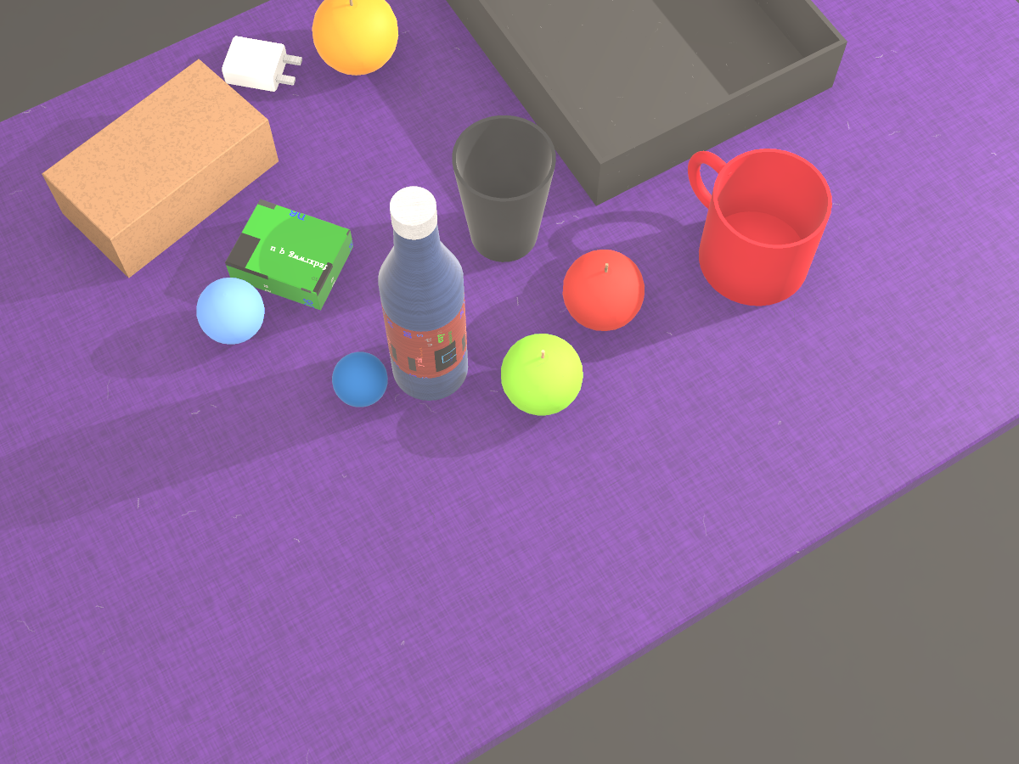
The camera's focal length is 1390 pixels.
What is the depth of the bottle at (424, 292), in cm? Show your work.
Physical size ~ 5.8 cm
Opposite edges: (380, 299), (463, 287)
Size in the image = sqrt((463 - 380)**2 + (299 - 287)**2) = 84 px
Distance = focal length * physical size / size in the image = 1390 * 5.8 / 84 = 96.0 cm
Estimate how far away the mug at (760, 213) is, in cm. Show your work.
Physical size ~ 12.4 cm
Opposite edges: (758, 149), (764, 305)
Size in the image = sqrt((764 - 758)**2 + (305 - 149)**2) = 156 px
Distance = focal length * physical size / size in the image = 1390 * 12.4 / 156 = 110.5 cm
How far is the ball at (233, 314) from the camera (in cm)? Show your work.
Physical size ~ 5.1 cm
Opposite edges: (206, 287), (254, 334)
Size in the image = sqrt((254 - 206)**2 + (334 - 287)**2) = 67 px
Distance = focal length * physical size / size in the image = 1390 * 5.1 / 67 = 105.8 cm
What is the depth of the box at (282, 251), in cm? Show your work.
Physical size ~ 8.5 cm
Opposite edges: (239, 236), (339, 271)
Size in the image = sqrt((339 - 239)**2 + (271 - 236)**2) = 106 px
Distance = focal length * physical size / size in the image = 1390 * 8.5 / 106 = 111.5 cm
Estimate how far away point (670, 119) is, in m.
1.202
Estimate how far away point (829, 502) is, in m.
1.051
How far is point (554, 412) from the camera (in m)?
1.057
